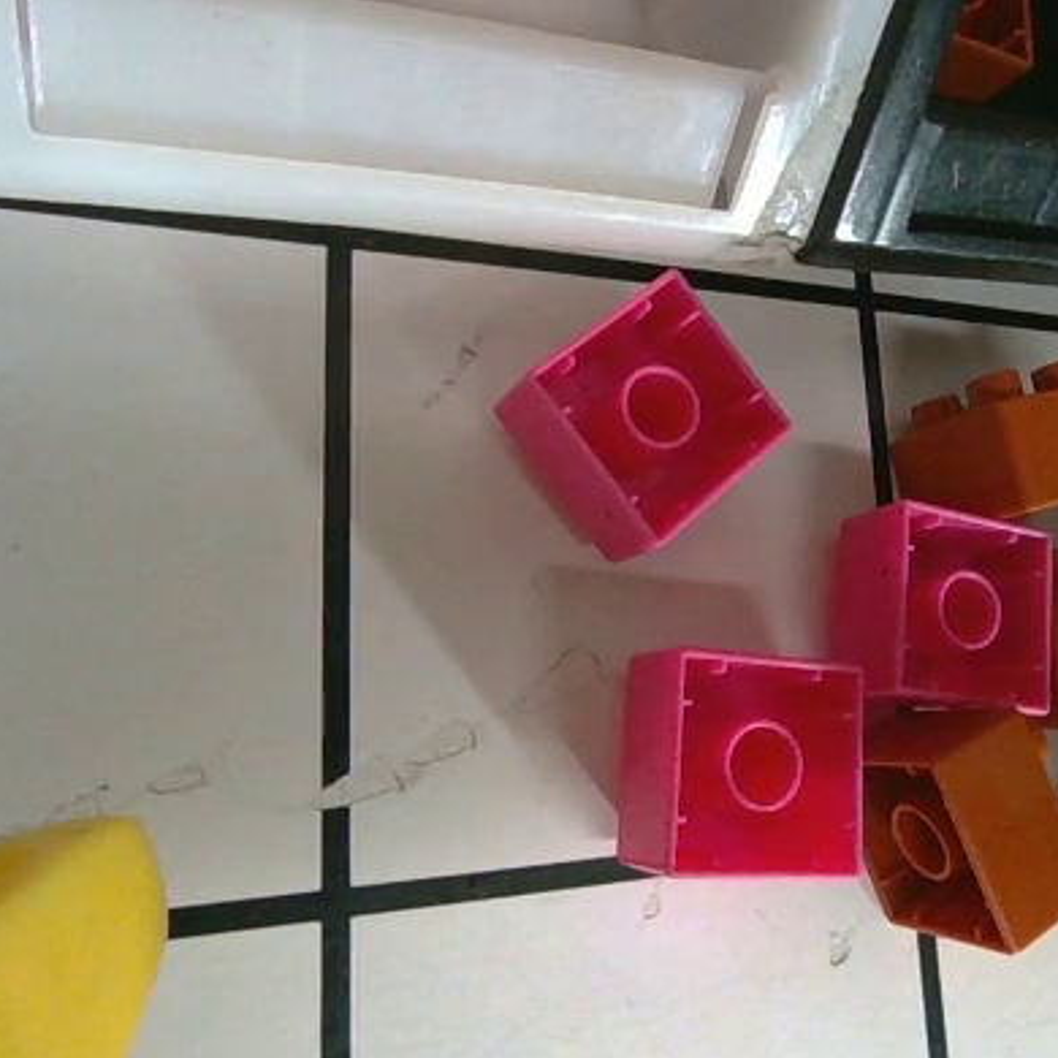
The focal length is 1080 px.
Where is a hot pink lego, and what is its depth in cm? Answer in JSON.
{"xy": [939, 598], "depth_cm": 17.6}
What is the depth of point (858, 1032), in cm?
17.8
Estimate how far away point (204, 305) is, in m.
0.159
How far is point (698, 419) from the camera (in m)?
0.168
